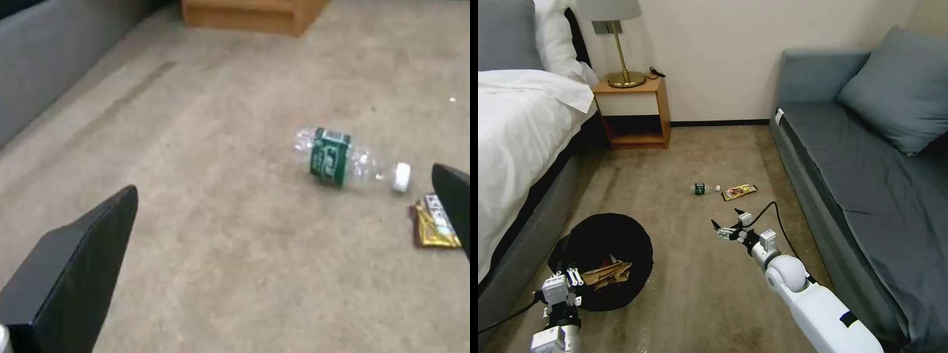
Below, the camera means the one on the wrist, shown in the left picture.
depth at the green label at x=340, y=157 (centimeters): 56
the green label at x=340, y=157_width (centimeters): 6
